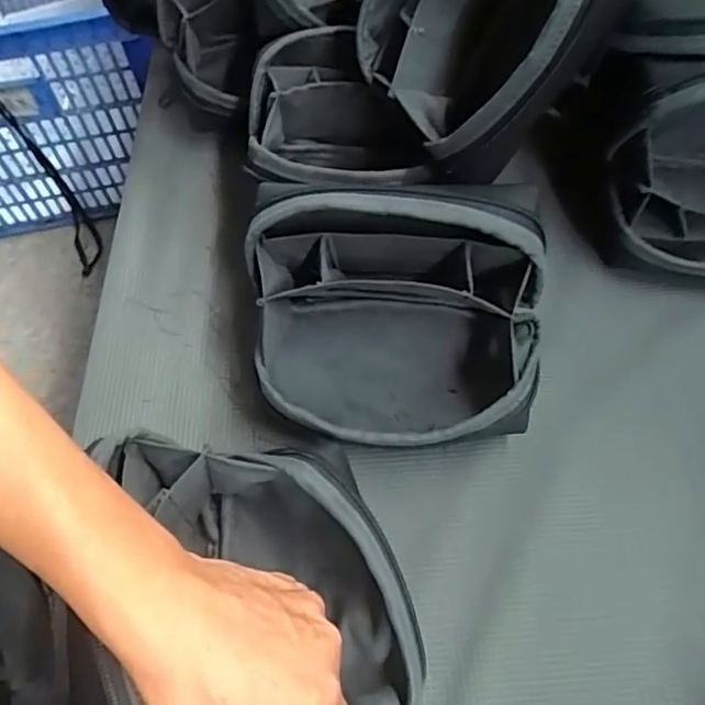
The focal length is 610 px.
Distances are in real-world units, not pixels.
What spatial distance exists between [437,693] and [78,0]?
2.673m

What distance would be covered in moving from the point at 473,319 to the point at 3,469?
0.869 ft

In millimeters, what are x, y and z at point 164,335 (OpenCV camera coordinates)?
(-132, -12, 429)

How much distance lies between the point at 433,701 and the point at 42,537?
207 millimetres

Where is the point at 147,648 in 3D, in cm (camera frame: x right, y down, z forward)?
(-7.2, 10.4, 21.6)

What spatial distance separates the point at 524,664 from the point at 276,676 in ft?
0.507

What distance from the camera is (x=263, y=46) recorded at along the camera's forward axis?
433 mm

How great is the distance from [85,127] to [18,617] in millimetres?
1432

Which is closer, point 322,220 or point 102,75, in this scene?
point 322,220

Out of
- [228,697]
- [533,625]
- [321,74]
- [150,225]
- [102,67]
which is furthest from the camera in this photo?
[102,67]

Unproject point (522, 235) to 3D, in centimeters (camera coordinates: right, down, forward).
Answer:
(8.7, -6.0, 31.5)

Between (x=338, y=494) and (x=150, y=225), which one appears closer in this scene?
(x=338, y=494)

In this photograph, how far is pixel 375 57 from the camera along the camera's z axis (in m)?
0.389

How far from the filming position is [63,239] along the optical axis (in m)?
1.624

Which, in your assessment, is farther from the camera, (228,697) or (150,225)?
(150,225)

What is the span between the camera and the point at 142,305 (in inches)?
17.34

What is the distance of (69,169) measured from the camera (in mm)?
1546

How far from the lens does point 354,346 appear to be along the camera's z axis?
0.392 m

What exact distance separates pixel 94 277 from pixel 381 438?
1446 millimetres

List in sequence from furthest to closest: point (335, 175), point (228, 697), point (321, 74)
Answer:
point (321, 74)
point (335, 175)
point (228, 697)

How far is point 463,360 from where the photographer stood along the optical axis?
388mm

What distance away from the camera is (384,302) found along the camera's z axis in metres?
0.370

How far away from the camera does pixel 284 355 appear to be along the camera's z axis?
15.34 inches
